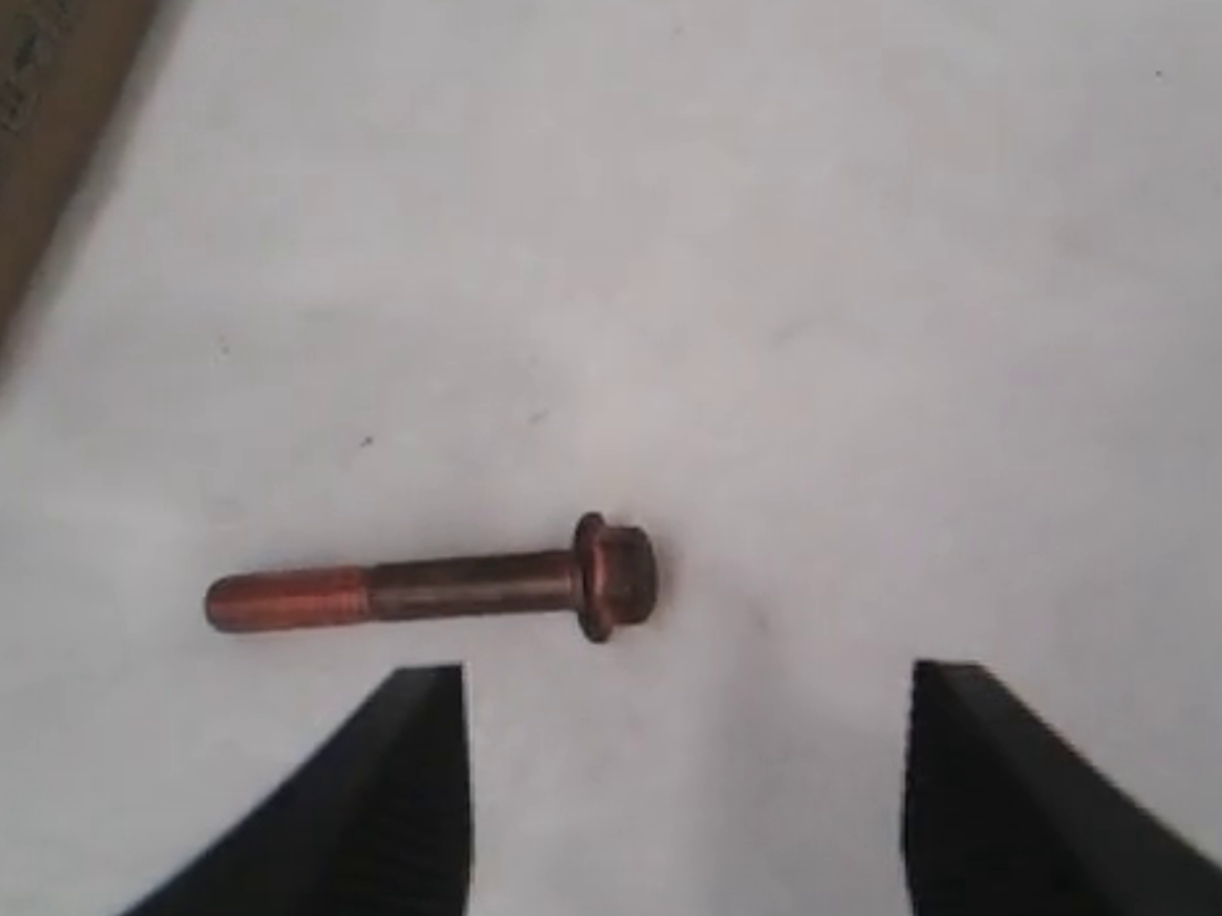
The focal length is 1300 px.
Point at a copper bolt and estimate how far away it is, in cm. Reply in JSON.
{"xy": [434, 587], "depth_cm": 21.5}
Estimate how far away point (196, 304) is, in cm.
24.9
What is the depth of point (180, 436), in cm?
24.1
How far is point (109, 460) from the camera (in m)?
0.242
